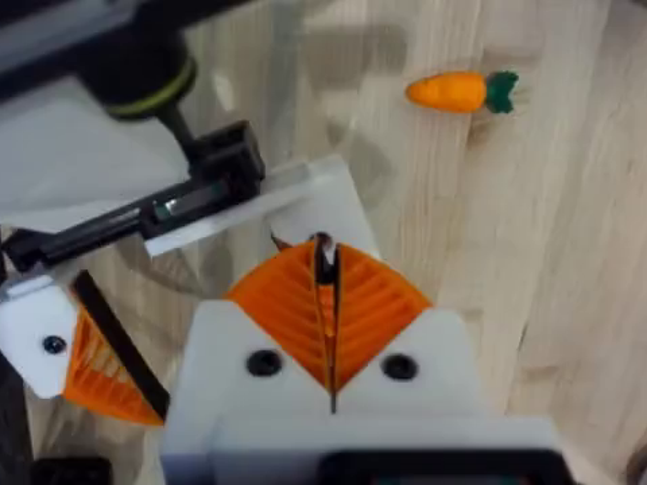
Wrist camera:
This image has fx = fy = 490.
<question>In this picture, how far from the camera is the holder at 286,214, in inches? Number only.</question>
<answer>8.1</answer>
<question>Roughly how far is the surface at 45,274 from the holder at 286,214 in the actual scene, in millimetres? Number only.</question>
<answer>106</answer>
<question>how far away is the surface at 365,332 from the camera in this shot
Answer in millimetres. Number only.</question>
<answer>157</answer>
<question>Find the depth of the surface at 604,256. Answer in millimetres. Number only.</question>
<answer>443</answer>
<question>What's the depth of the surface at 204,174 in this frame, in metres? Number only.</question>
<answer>0.182</answer>
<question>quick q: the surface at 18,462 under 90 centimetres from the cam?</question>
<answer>Nope.</answer>
